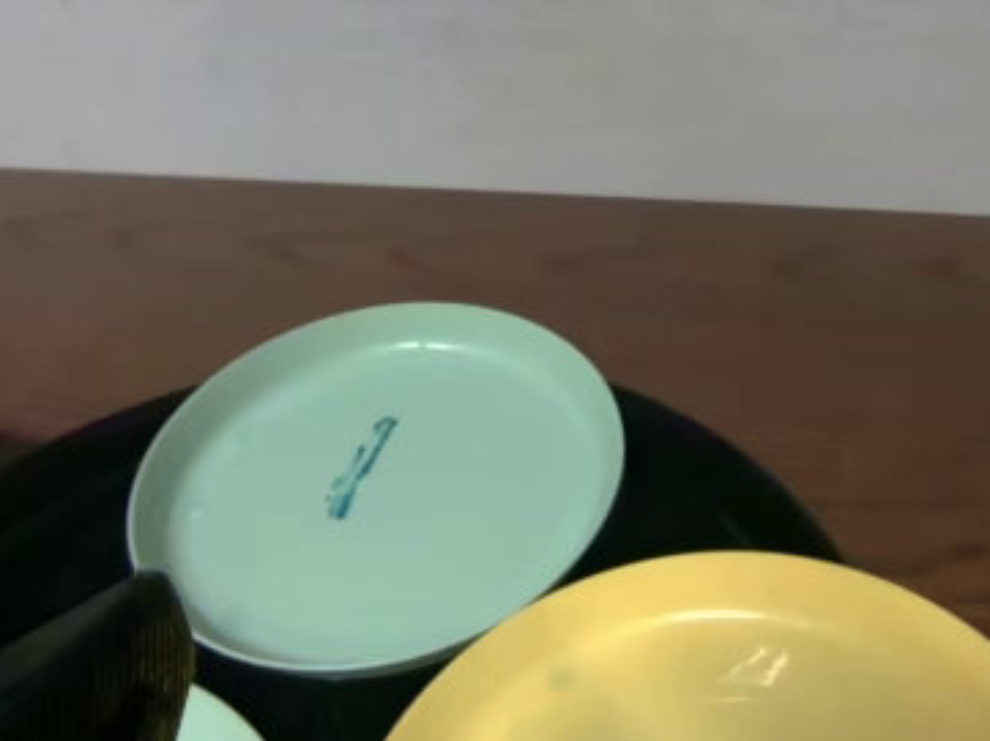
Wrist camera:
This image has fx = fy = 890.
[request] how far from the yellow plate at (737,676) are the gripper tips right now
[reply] Right now, the yellow plate at (737,676) is 0.195 m from the gripper tips.
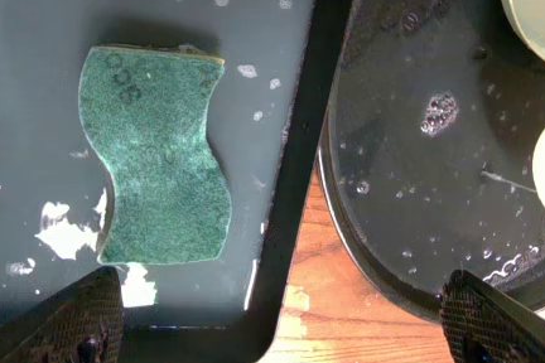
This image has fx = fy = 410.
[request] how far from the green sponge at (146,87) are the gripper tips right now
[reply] Right now, the green sponge at (146,87) is 0.147 m from the gripper tips.
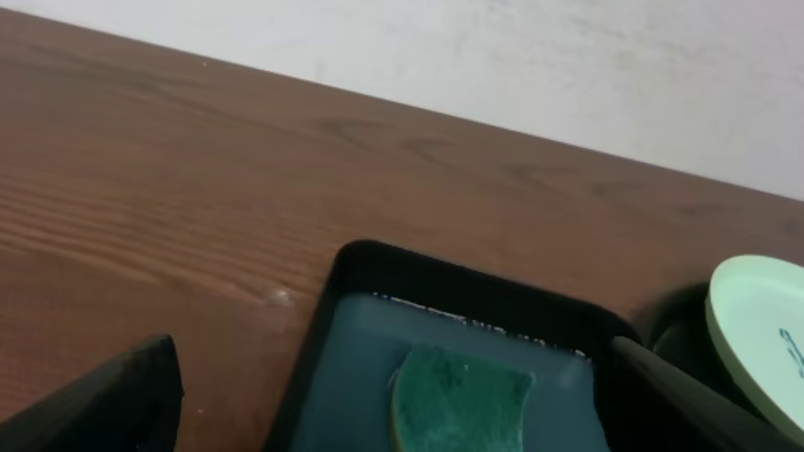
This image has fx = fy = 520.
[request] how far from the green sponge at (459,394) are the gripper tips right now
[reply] Right now, the green sponge at (459,394) is 0.184 m from the gripper tips.
